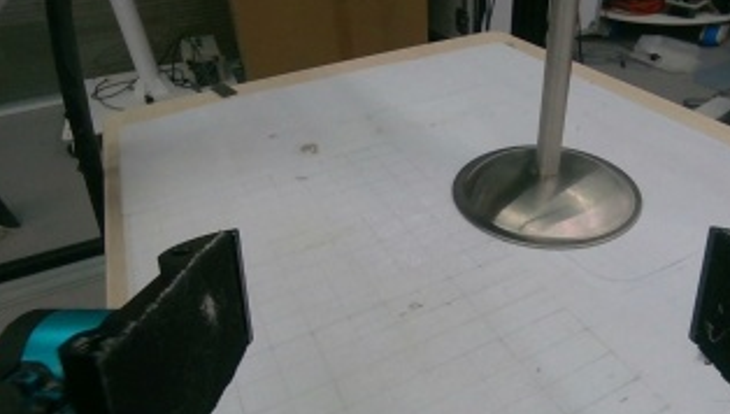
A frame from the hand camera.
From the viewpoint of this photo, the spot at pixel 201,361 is 7.8 cm away.
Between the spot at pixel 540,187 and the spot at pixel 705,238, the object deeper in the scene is the spot at pixel 540,187.
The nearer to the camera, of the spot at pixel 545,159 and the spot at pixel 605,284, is the spot at pixel 605,284.
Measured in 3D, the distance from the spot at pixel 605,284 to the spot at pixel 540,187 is 10.5 cm.
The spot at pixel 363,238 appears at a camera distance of 37.4 cm.
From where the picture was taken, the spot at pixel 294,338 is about 29.9 cm away.
